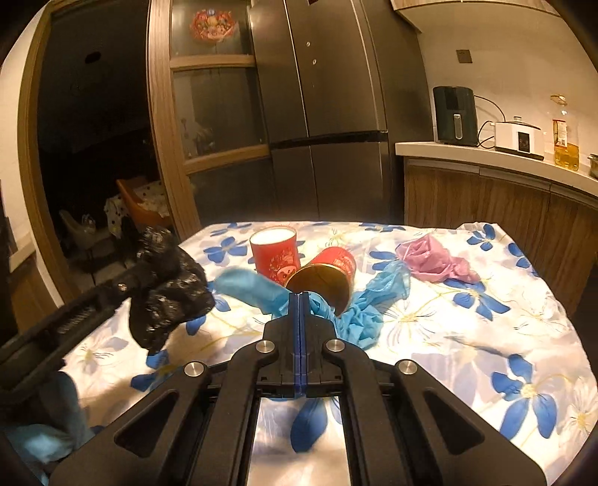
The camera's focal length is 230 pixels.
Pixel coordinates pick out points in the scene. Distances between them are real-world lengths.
Q: Measure the straight-line distance from pixel [207, 127] to pixel [268, 433]. Round it. Answer in a sentence.
A: The distance is about 131 centimeters.
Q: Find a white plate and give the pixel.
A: The camera can't see the white plate from here.
Q: Less than 30 centimeters from the camera: is that where the tipped red cup is?
A: Yes
Q: does pixel [352, 55] sit further than 30 centimeters away from the lens
A: Yes
